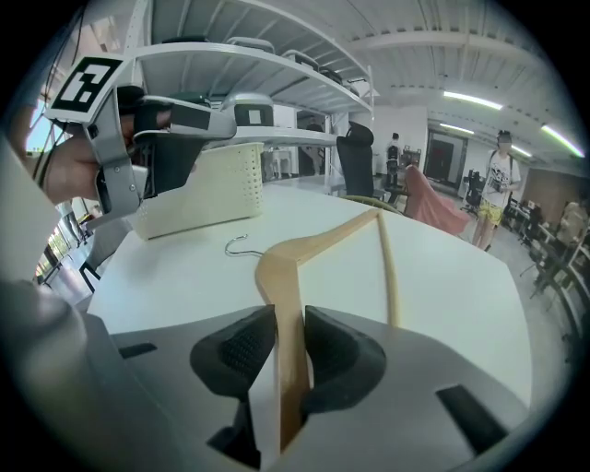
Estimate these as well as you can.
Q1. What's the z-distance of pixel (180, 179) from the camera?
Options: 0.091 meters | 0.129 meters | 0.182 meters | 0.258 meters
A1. 0.129 meters

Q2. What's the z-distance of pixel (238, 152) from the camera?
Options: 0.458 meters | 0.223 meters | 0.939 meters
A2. 0.223 meters

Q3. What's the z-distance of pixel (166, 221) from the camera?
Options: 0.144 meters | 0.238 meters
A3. 0.238 meters

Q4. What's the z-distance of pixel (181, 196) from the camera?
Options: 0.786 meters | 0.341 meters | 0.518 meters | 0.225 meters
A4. 0.225 meters

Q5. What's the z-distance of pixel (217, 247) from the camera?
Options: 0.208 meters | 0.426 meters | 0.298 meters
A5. 0.208 meters

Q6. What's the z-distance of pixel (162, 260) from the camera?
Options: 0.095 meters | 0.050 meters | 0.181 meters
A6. 0.181 meters

